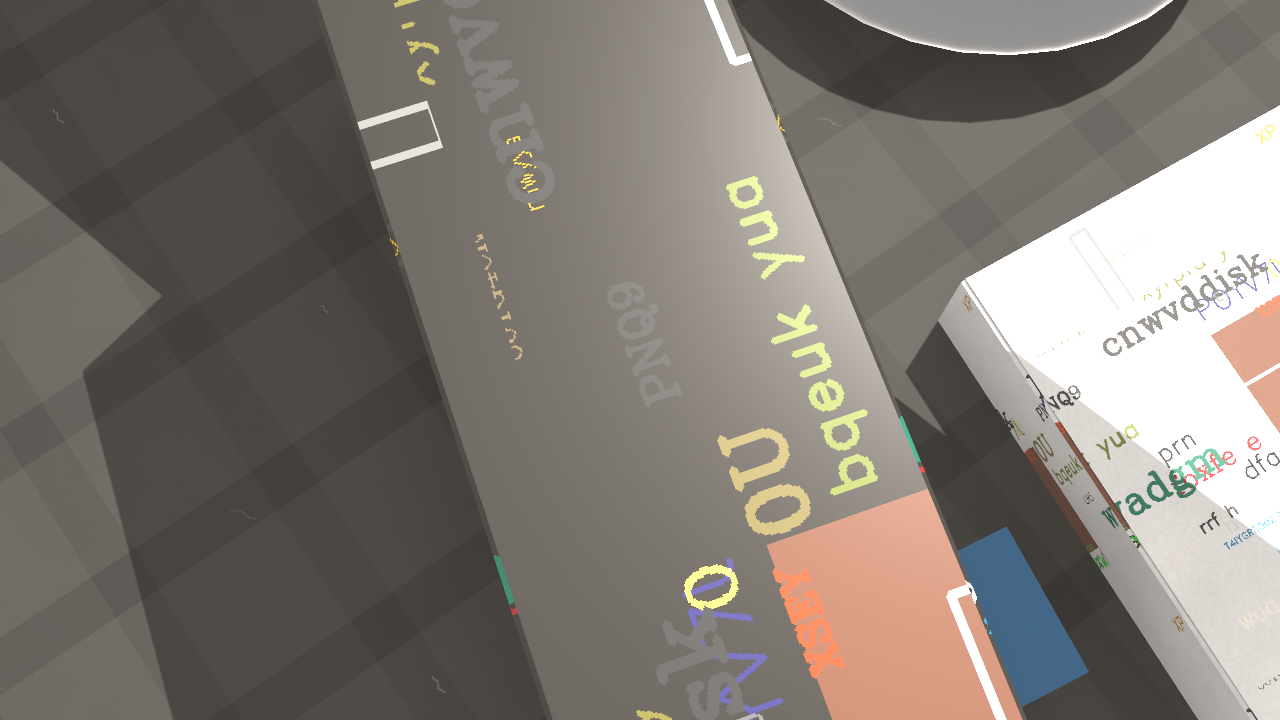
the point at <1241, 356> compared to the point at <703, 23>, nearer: The point at <703, 23>
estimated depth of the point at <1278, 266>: 37.0 centimetres
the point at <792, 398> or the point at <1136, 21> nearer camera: The point at <792, 398>
